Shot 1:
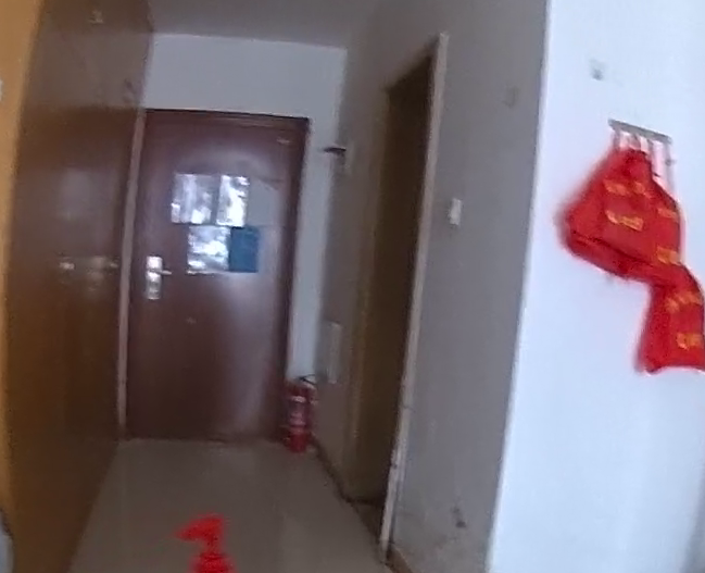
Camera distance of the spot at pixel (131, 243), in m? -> Approx. 3.92 metres
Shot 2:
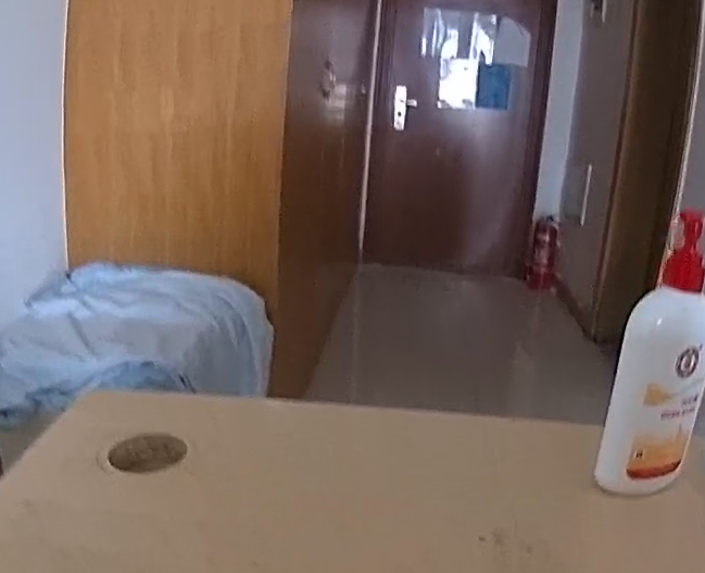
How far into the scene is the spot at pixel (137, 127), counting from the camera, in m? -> Approx. 1.61 metres
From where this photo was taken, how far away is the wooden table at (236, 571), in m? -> Approx. 0.33 metres
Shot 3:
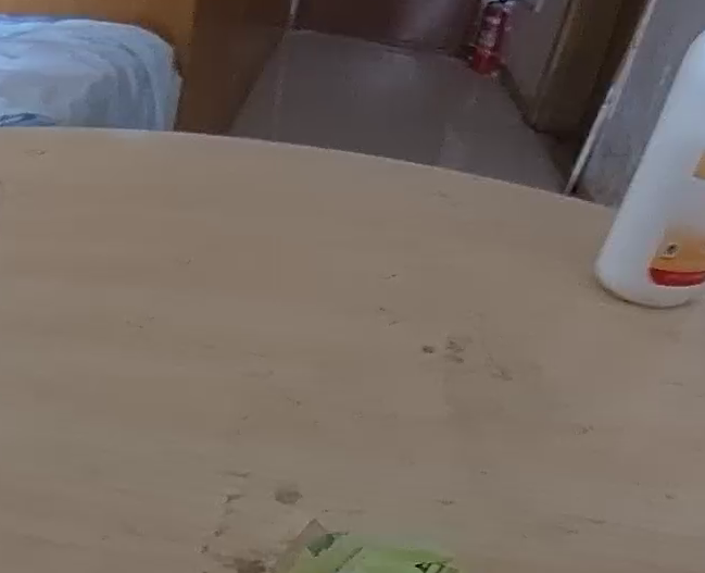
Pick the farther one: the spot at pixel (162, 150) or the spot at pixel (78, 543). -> The spot at pixel (162, 150)
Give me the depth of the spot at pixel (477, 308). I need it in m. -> Approx. 0.27 metres
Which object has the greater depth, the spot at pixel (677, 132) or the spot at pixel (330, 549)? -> The spot at pixel (677, 132)
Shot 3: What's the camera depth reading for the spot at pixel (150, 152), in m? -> Approx. 0.35 metres
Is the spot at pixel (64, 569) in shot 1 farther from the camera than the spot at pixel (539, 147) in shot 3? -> No
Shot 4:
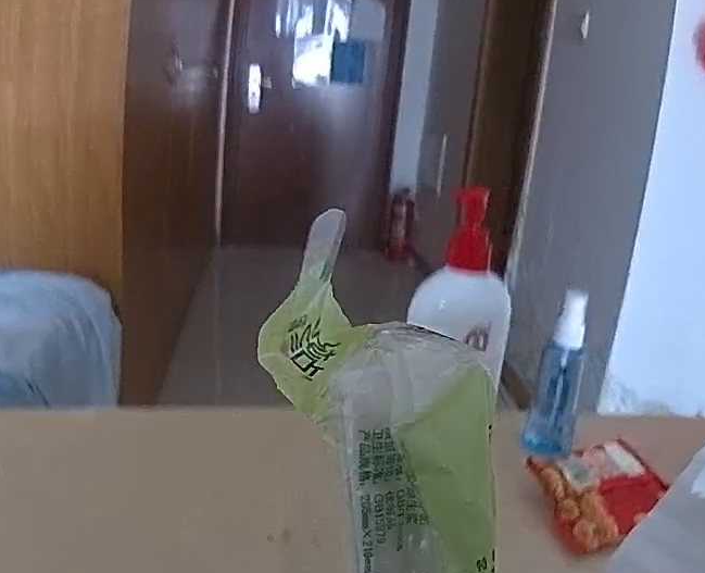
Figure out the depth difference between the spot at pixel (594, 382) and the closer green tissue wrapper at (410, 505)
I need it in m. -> Approx. 1.69 metres
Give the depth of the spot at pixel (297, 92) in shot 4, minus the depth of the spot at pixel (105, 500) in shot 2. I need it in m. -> 3.54 metres
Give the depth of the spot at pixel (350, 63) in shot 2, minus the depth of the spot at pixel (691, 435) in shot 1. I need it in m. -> 1.01 metres
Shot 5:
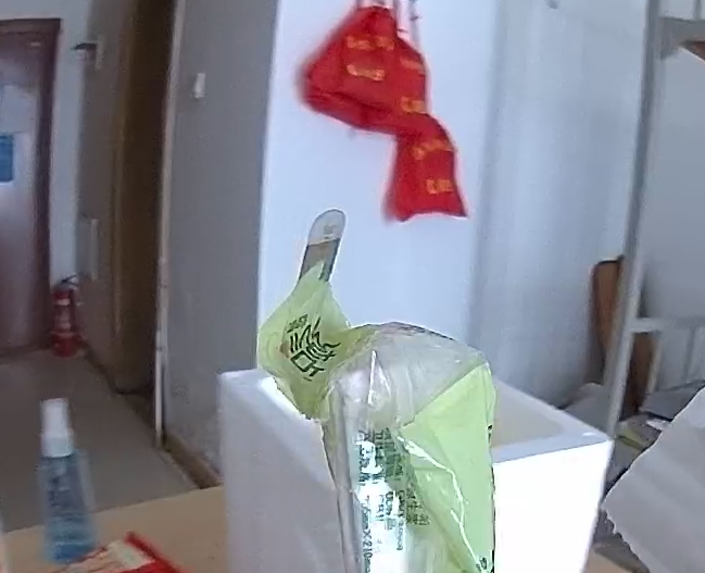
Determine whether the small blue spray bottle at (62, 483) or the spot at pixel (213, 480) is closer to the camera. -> The small blue spray bottle at (62, 483)
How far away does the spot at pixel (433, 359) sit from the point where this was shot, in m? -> Approx. 0.09 metres
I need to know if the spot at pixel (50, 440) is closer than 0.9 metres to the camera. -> Yes
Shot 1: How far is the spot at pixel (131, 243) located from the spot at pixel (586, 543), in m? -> Approx. 3.14 metres
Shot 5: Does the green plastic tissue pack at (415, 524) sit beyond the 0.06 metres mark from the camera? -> Yes
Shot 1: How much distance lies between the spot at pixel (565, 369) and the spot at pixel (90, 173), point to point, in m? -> Approx. 1.91 metres
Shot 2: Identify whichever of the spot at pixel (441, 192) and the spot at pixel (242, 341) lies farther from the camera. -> The spot at pixel (441, 192)
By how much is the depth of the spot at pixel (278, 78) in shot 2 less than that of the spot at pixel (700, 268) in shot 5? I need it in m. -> 0.74 metres
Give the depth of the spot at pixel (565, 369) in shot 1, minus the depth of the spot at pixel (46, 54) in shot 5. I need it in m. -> -1.91 metres
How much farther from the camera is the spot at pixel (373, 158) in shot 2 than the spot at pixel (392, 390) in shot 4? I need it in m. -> 3.96 metres
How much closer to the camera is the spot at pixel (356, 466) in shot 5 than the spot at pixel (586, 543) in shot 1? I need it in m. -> 1.64 metres
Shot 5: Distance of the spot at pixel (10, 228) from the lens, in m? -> Approx. 3.65 metres
